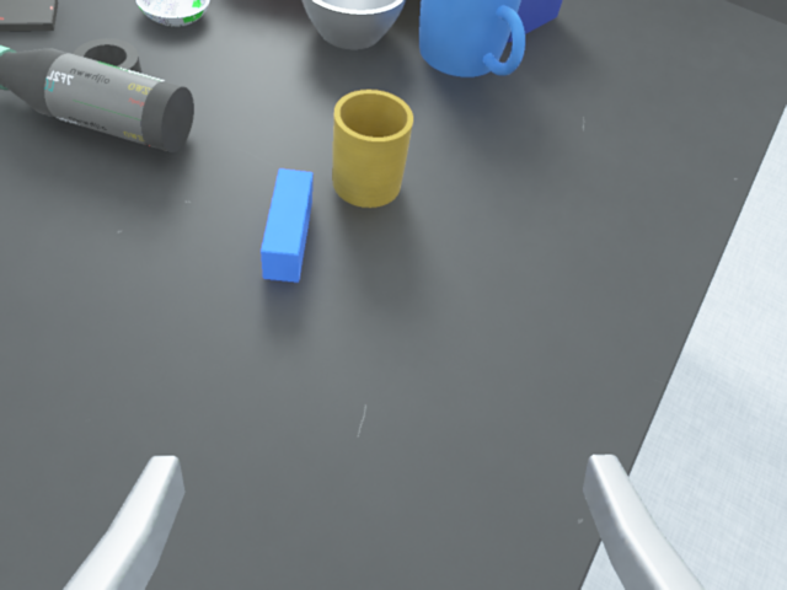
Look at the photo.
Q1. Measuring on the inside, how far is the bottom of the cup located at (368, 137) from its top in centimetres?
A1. 6

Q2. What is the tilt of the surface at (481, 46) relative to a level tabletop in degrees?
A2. 86

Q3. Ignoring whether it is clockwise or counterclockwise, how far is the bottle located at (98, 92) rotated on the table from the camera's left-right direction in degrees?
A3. 17

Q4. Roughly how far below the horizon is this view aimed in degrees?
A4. 53

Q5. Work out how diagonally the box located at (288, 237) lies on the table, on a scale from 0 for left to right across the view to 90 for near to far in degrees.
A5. 87

